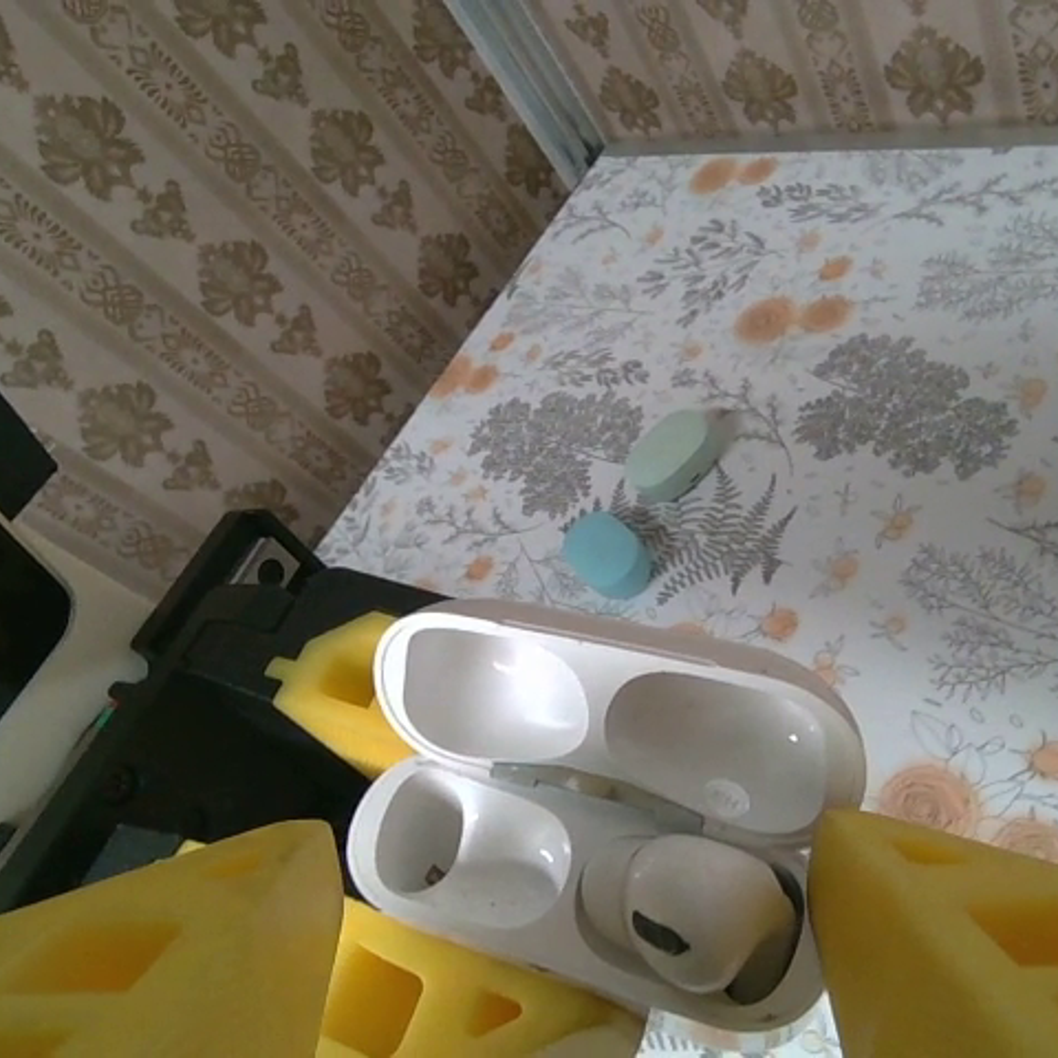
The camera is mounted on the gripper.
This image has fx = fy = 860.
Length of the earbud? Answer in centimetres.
about 2.4cm
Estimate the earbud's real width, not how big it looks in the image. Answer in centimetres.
about 1.5cm
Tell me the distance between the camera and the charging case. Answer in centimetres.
about 10.1cm
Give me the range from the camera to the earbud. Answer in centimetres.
about 9.0cm
